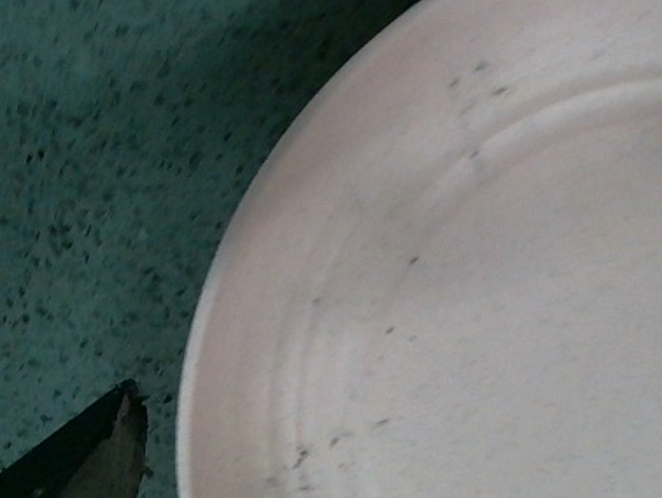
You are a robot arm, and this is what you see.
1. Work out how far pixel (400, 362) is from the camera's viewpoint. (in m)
0.170 metres
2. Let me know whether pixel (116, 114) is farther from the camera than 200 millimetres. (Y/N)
N
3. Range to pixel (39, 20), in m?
0.169 metres
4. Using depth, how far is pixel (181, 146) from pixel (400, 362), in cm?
7.4 centimetres
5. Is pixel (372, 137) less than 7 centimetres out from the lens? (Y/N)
N
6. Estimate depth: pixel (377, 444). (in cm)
17.3 centimetres
